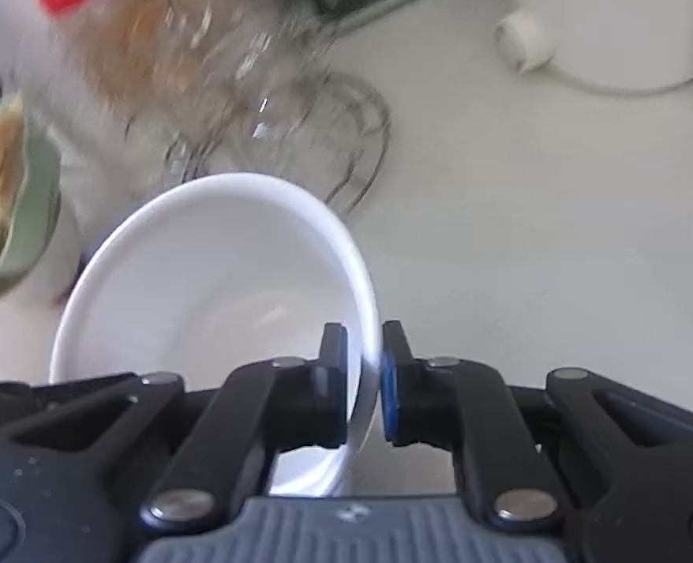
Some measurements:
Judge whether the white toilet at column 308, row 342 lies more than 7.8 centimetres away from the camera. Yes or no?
can't see any white toilet

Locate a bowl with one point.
column 220, row 277

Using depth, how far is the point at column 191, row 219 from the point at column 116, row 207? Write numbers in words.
thirty-five centimetres

